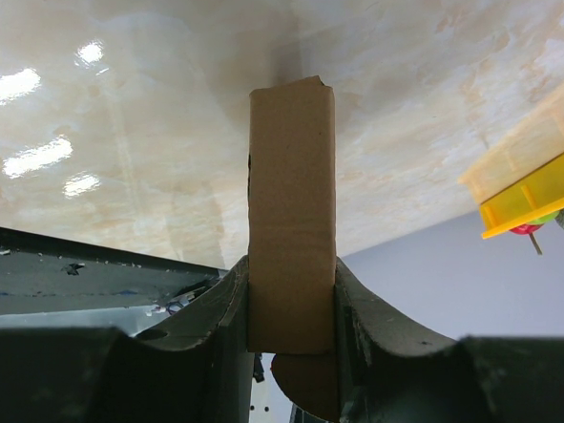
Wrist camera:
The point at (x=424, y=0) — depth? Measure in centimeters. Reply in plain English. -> From where the picture was taken, the point at (x=424, y=0) is about 12.1cm away.
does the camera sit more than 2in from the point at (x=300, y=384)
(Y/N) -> Y
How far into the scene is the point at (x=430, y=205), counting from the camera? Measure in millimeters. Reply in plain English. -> From the lens, the point at (x=430, y=205) is about 531mm away.
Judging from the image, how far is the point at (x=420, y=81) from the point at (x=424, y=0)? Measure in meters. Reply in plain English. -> The estimated distance from the point at (x=424, y=0) to the point at (x=420, y=81) is 0.055m.
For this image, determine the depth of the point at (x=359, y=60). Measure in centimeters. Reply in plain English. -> The distance between the lens and the point at (x=359, y=60) is 14.3cm.
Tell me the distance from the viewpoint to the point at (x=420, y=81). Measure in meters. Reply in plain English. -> The point at (x=420, y=81) sits 0.172m from the camera.
